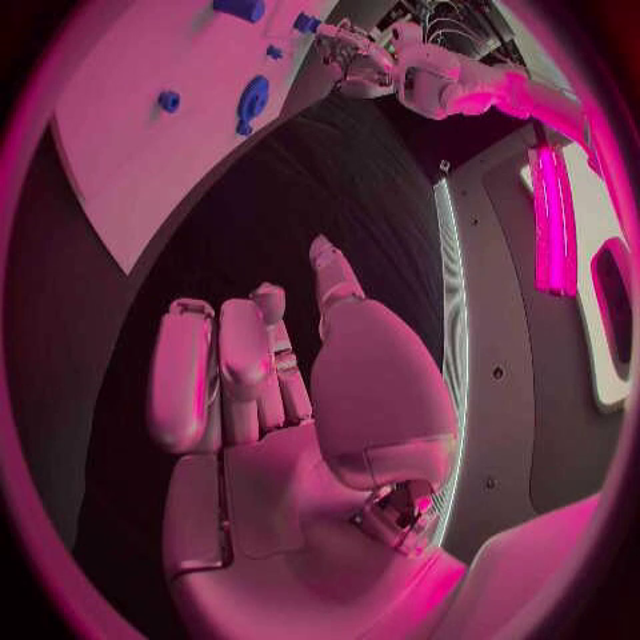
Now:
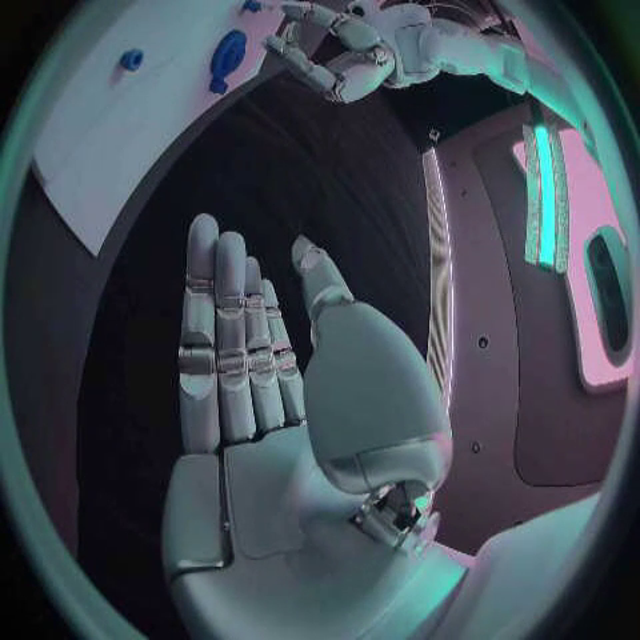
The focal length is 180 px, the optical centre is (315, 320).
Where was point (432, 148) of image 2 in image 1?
[443, 179]
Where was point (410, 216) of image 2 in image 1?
[423, 248]
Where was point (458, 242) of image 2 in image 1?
[470, 270]
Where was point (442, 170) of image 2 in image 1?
[453, 199]
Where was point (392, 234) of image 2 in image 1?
[406, 266]
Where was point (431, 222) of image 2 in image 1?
[444, 252]
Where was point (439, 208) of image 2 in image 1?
[451, 238]
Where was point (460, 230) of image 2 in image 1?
[473, 259]
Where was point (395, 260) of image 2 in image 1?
[409, 292]
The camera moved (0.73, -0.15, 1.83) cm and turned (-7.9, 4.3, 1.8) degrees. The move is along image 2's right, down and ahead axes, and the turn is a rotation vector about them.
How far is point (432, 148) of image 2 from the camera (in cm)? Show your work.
Match in image 1: (443, 179)
Lens distortion: too large to triangulate
Depth ≈ 203.5 cm
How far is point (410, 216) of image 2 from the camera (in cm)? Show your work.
Match in image 1: (423, 248)
Lens distortion: too large to triangulate
Depth ≈ 155.1 cm
